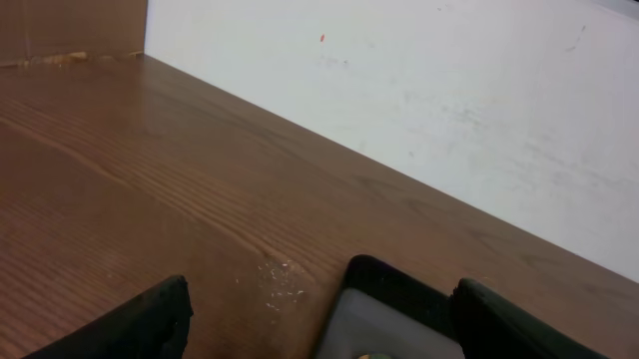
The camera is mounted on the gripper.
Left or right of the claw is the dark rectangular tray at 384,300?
Right.
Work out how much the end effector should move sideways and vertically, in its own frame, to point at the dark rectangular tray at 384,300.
It's 6.4 cm to the right and 18.1 cm down.
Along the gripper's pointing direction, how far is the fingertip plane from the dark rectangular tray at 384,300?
Still 16.9 cm.
